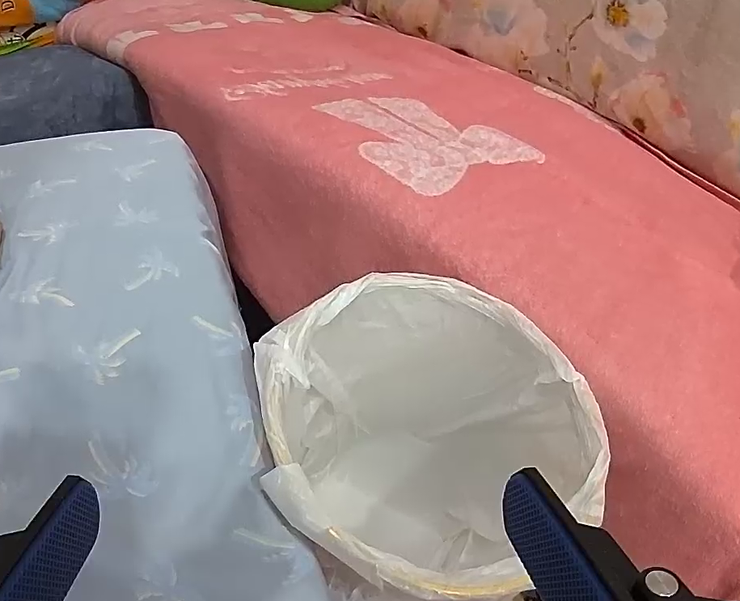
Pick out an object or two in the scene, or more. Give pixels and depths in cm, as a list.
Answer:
- white plastic bag [431,439]: 49.7 cm
- pink blanket [544,221]: 50.1 cm

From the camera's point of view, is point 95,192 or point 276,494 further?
point 95,192

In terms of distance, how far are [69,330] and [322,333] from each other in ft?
0.613

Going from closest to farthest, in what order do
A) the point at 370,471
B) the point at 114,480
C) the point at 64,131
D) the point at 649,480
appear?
the point at 114,480 < the point at 649,480 < the point at 370,471 < the point at 64,131

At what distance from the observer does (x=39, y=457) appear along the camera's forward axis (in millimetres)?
237

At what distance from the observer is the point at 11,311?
1.016 feet

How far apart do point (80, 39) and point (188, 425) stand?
39.26 inches

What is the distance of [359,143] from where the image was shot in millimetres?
521

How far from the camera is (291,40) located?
2.752 ft

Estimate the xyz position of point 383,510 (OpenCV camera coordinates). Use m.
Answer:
(0.016, 0.194, 0.438)

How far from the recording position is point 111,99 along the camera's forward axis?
2.433ft

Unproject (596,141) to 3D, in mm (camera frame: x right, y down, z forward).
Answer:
(386, -270, 757)

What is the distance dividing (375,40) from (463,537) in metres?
0.930

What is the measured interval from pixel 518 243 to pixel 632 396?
0.579ft

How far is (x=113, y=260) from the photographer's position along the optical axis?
0.378 meters

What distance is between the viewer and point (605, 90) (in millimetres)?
869

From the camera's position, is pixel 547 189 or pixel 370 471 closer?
pixel 370 471

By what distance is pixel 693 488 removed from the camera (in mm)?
310
